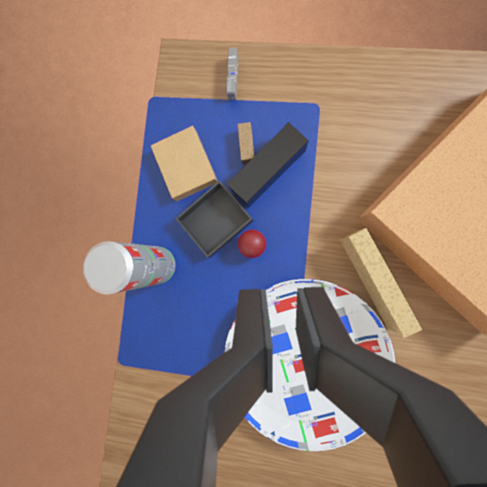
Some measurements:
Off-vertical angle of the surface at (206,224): 90 deg
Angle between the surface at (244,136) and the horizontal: 0 deg
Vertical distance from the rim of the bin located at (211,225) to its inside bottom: 2.1 cm
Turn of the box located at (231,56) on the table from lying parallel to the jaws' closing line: 85 deg
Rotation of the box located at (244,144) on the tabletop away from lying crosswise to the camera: 85 deg
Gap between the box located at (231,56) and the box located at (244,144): 4.5 cm
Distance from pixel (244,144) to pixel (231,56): 12.6 cm
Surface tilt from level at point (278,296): 26 deg
